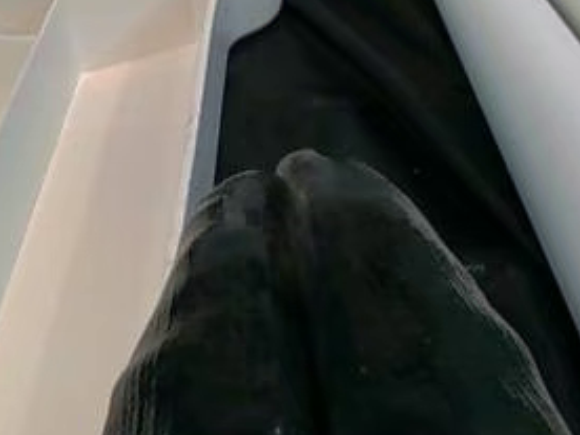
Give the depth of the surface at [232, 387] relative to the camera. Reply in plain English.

Around 62 millimetres.

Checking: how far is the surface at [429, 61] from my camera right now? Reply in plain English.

281 millimetres.

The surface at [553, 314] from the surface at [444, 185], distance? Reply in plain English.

About 49 millimetres, straight-line.

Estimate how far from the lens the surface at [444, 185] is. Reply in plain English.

The camera is 238 millimetres from the surface at [444, 185].

